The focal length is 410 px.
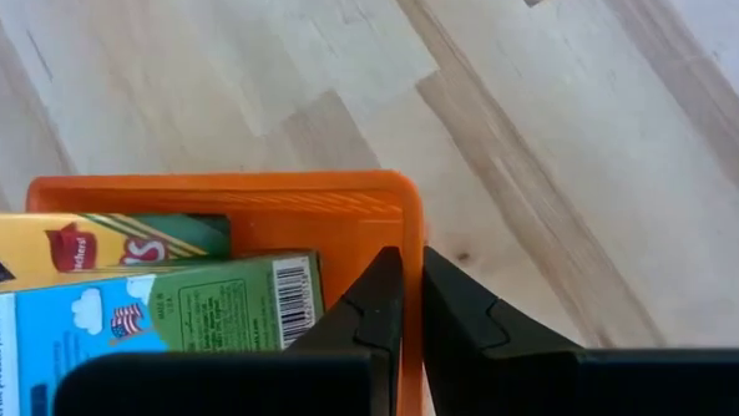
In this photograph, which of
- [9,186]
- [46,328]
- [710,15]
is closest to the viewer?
[46,328]

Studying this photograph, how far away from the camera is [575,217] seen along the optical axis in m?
0.166

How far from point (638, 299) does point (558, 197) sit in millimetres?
51

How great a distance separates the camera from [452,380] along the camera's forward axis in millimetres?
73

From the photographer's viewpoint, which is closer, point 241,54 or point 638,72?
point 638,72

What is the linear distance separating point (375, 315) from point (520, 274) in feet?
0.393

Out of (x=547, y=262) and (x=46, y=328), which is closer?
(x=46, y=328)

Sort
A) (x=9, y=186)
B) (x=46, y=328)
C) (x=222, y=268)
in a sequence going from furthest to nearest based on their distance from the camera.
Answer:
(x=9, y=186), (x=222, y=268), (x=46, y=328)

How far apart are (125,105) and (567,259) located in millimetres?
224

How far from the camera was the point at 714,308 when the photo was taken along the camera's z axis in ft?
0.511

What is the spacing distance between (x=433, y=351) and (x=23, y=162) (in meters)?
0.246

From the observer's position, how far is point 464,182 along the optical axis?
175 millimetres

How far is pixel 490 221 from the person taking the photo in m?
0.173

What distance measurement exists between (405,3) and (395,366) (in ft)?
0.542

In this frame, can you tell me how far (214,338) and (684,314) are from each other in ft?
0.573

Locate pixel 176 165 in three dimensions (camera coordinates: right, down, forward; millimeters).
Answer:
(-96, -21, 202)

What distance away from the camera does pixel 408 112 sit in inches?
7.10

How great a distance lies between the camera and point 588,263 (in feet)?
0.542

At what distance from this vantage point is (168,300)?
0.377 feet

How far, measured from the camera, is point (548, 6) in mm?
169

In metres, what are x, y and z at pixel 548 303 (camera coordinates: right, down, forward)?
(0.075, 0.040, 0.168)

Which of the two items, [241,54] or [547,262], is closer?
[547,262]

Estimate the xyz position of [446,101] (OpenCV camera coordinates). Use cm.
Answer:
(3.4, -4.7, 17.7)
